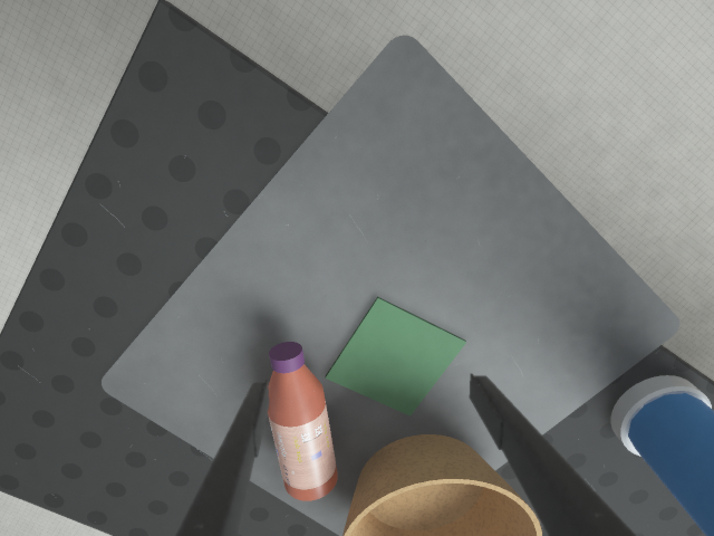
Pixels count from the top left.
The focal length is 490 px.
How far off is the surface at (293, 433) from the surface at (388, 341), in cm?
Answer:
12.0
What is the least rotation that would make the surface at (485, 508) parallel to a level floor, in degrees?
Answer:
72
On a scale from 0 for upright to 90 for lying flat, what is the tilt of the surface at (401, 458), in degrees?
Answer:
17
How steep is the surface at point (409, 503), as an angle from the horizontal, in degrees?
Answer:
0
